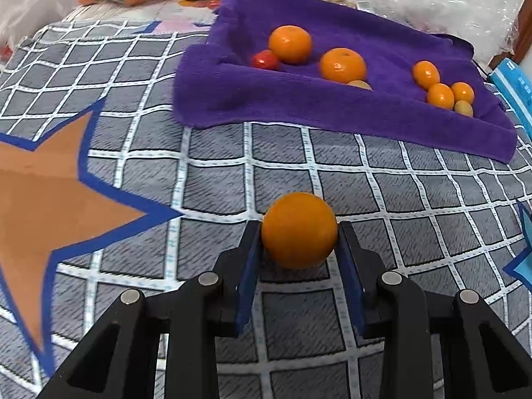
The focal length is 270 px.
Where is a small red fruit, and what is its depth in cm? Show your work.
Pixel: (263, 59)
Edge pixels: (251, 59), (278, 59)
Size in the image = 278 - 251 = 27 px
Real size ~ 2.1 cm
Distance from the camera = focal length * real size / size in the image = 270 * 2.1 / 27 = 21.0 cm
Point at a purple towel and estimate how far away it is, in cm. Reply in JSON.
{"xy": [218, 88], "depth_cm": 15.9}
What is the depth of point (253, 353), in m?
0.09
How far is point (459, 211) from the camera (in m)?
0.18
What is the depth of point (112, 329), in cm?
4.9
